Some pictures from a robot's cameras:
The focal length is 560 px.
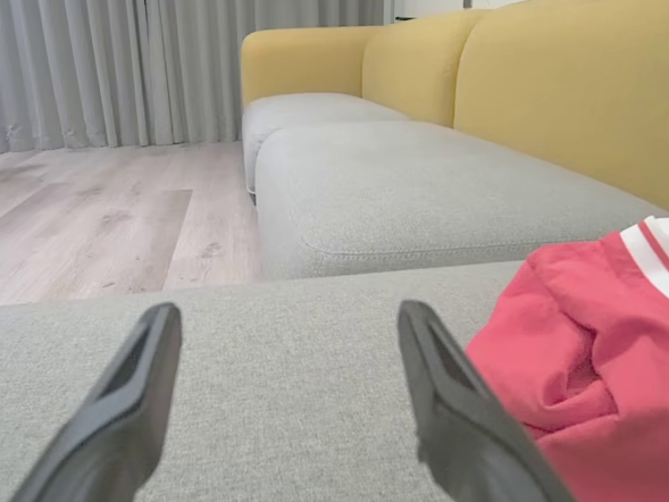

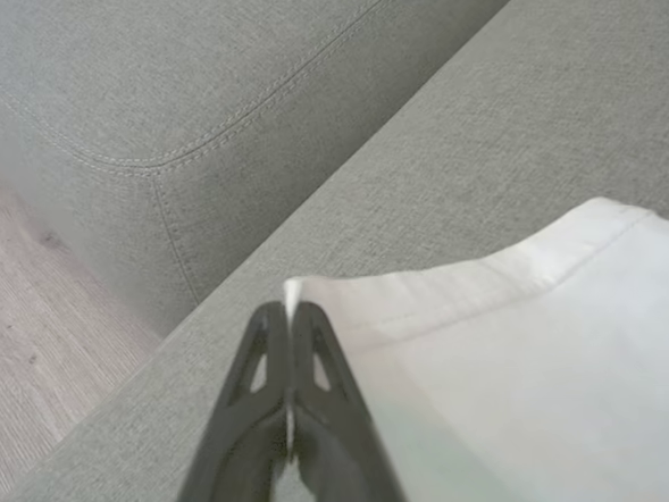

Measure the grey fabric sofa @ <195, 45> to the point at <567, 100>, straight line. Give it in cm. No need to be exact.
I get 23 centimeters.
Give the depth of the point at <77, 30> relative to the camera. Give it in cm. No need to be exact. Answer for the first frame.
329 centimeters.
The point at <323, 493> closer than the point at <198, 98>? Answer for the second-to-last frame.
yes
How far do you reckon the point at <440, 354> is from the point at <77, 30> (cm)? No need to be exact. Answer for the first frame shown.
I'd say 382 centimeters.
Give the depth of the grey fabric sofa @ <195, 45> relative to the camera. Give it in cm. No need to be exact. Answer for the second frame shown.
Approximately 36 centimeters.
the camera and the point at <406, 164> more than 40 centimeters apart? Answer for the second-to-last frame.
yes
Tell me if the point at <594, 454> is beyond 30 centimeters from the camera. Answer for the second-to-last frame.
no
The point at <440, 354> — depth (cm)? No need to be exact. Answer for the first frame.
The point at <440, 354> sits about 9 centimeters away.
